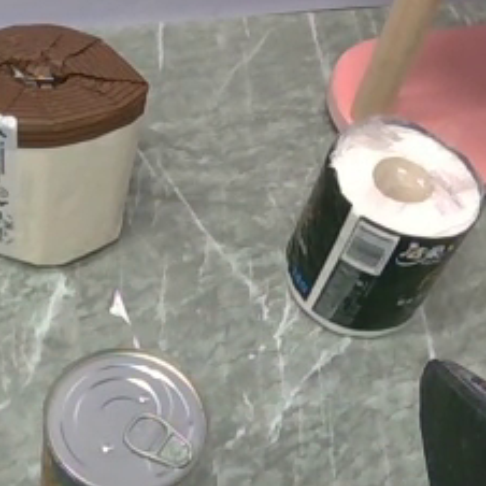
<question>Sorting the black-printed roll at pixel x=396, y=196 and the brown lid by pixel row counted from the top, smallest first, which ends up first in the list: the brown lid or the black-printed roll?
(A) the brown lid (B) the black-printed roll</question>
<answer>(A)</answer>
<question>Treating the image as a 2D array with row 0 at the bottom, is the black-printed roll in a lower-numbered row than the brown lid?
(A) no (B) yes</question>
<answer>(B)</answer>
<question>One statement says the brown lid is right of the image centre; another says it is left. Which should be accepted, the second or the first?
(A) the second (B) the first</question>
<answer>(A)</answer>
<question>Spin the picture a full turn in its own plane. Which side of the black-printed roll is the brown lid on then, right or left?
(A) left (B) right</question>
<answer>(A)</answer>
